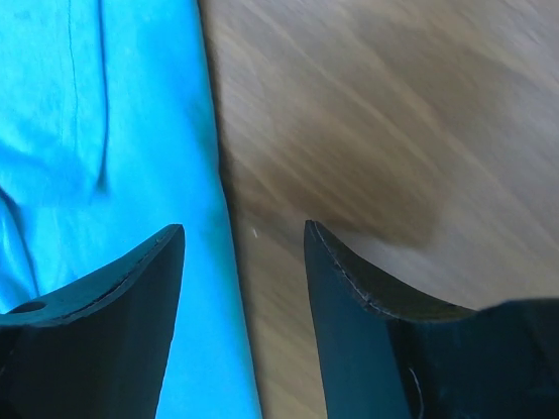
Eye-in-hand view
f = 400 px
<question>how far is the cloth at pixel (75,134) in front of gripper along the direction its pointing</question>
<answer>The approach depth from the fingertips to the cloth at pixel (75,134) is about 4.2 cm.</answer>
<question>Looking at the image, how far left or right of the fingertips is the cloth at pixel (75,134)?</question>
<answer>The lateral offset of the cloth at pixel (75,134) from the gripper fingertips is 7.2 cm to the left.</answer>
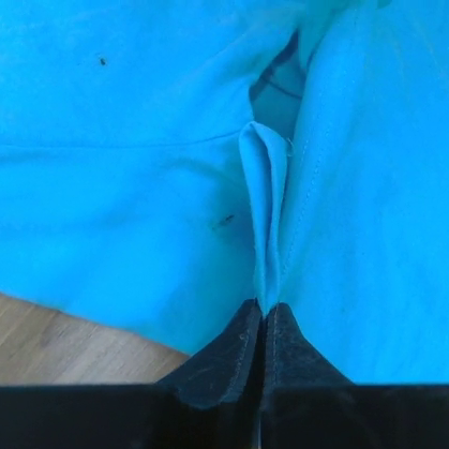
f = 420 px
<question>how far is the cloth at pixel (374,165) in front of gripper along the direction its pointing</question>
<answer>The approach depth from the fingertips to the cloth at pixel (374,165) is about 6.7 cm.</answer>
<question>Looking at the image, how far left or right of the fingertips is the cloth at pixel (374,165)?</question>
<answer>The lateral offset of the cloth at pixel (374,165) from the gripper fingertips is 4.6 cm to the right.</answer>
